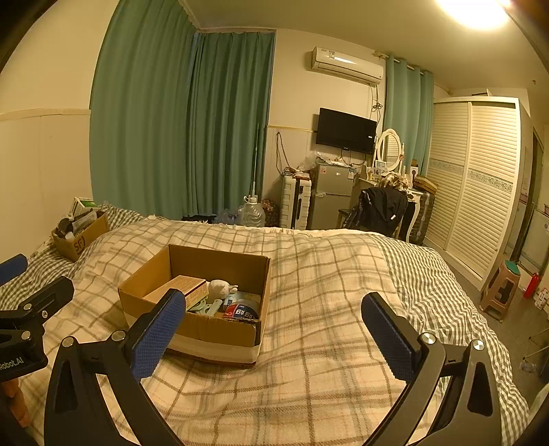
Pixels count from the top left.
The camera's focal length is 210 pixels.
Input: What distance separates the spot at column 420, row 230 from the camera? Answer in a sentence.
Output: From where the picture was taken, the spot at column 420, row 230 is about 7.4 feet away.
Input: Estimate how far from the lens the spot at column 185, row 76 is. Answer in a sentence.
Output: The estimated depth of the spot at column 185, row 76 from the camera is 5.6 feet.
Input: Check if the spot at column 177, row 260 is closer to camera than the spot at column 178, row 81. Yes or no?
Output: yes
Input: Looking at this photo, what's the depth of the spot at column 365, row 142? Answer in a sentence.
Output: By my estimate, the spot at column 365, row 142 is 7.3 feet from the camera.
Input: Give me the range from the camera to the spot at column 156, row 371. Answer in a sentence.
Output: The image puts the spot at column 156, row 371 at a depth of 0.7 feet.
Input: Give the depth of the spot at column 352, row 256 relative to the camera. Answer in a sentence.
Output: In camera coordinates, the spot at column 352, row 256 has a depth of 1.5 feet.
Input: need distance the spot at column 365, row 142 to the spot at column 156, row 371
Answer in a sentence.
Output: A string stretched from the spot at column 365, row 142 to the spot at column 156, row 371 would measure 8.8 feet.
